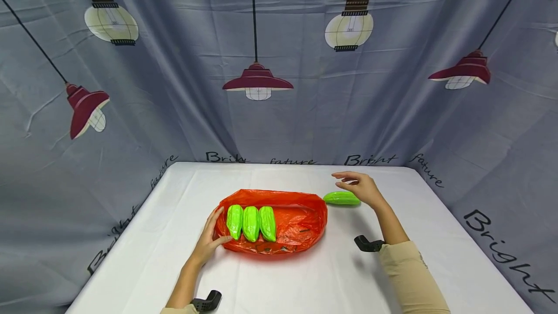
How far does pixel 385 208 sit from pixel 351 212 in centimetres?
21.4

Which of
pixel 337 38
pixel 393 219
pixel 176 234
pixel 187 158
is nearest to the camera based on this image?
pixel 393 219

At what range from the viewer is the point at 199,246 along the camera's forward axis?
49.1cm

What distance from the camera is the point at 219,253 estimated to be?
54.2cm

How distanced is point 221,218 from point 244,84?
16.72 inches

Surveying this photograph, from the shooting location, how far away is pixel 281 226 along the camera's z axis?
0.608 m

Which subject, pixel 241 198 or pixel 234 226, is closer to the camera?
pixel 234 226

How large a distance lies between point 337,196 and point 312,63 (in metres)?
0.444

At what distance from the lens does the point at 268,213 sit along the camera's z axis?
0.596m

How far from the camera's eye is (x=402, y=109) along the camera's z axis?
677 millimetres

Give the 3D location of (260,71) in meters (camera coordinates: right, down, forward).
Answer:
(-0.039, -0.266, 0.572)

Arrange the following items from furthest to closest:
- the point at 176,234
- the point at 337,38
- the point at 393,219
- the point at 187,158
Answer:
1. the point at 187,158
2. the point at 176,234
3. the point at 337,38
4. the point at 393,219

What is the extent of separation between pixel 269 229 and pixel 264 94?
17.00 inches

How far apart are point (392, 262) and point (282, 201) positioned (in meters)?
0.320

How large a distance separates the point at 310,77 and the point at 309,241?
0.495m

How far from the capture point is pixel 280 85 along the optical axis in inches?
23.71

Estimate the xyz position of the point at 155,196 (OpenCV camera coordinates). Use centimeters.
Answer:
(-40.8, 15.0, 70.0)

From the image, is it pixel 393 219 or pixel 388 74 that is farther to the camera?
pixel 388 74

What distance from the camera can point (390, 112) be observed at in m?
0.685

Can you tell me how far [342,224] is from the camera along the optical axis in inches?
24.41

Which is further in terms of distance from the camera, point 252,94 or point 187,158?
point 187,158

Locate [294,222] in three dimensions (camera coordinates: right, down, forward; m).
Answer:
(0.062, 0.218, 0.619)

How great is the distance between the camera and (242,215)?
1.968 feet
